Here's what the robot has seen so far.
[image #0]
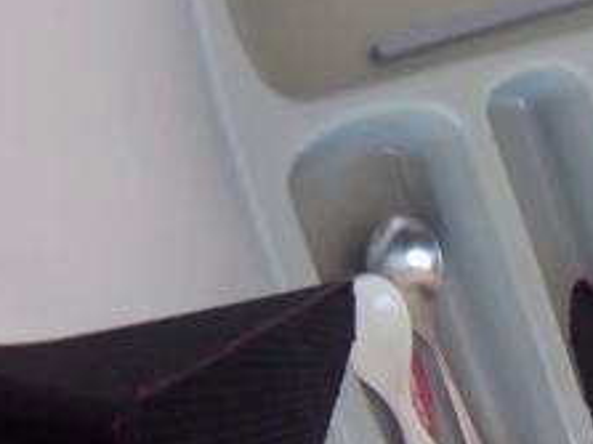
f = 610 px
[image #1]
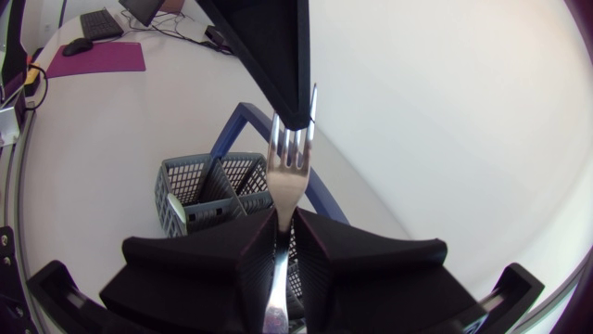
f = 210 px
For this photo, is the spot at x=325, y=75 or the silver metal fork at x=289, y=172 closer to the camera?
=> the silver metal fork at x=289, y=172
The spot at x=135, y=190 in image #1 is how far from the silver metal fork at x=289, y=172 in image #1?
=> 29.5 centimetres
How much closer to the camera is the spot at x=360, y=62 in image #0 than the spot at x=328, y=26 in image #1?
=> 49.7 centimetres
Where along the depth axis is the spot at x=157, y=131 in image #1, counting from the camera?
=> 37.3 centimetres
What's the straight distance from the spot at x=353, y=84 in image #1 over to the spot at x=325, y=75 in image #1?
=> 12.1 centimetres
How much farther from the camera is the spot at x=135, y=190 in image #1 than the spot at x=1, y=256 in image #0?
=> 8.1 centimetres
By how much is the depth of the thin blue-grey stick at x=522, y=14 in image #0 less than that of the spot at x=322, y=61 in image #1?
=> 52.9 centimetres
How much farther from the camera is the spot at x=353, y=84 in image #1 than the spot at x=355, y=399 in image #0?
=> 52.0 centimetres
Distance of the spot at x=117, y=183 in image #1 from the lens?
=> 25.5 centimetres
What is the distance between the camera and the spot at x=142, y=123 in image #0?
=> 19.9 centimetres
